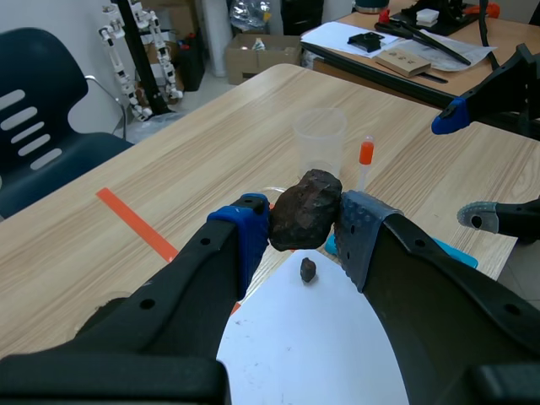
Actual length of the grey speckled rock @ x=305, y=213, please. [inches] Answer in JSON.
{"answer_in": 1.6}
Tell me the width of the grey speckled rock @ x=305, y=213 in the real world. [inches] Answer in JSON.
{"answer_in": 1.0}
Between the white paper @ x=332, y=35 and the grey speckled rock @ x=305, y=213, how far is it? [inches] Answer in JSON.
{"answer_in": 35.0}
Figure out whether the grey speckled rock @ x=305, y=213 or the white paper @ x=332, y=35 is nearer the camera. Answer in JSON.
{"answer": "grey speckled rock"}
